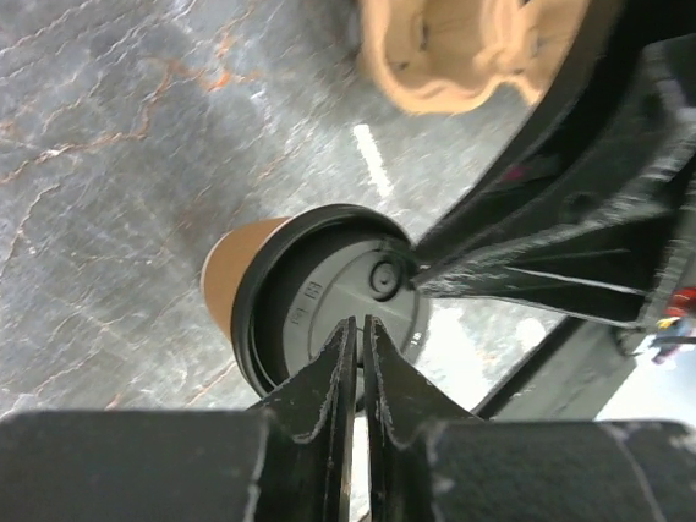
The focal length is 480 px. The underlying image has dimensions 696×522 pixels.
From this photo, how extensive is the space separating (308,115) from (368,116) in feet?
0.135

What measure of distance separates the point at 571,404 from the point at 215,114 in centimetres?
41.9

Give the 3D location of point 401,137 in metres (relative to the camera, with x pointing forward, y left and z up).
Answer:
(0.310, -0.035, 0.080)

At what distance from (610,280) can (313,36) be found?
20.5 centimetres

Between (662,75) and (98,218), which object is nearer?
(662,75)

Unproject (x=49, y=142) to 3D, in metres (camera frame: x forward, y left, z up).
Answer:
(0.211, 0.129, 0.051)

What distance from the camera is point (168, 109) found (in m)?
0.234

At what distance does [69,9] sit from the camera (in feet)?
0.682

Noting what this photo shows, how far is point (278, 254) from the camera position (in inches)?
6.67

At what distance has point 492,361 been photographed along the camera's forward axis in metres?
0.391

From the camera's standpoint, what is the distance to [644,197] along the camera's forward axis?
10.8 centimetres

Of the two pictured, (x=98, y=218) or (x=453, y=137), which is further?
(x=453, y=137)

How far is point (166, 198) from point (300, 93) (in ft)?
0.306

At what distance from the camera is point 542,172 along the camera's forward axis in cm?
14.7

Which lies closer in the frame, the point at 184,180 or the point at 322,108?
the point at 184,180

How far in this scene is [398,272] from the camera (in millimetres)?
187

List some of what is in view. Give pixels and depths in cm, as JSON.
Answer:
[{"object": "lid", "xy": [334, 298], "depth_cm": 17.1}]

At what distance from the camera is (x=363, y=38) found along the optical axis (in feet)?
0.773
